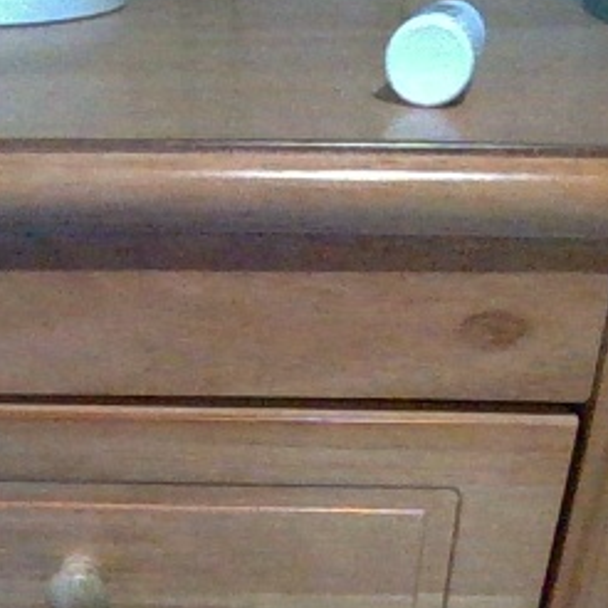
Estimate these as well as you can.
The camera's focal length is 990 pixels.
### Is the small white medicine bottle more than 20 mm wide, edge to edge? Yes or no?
Yes.

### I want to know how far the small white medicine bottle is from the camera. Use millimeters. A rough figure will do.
333 mm.

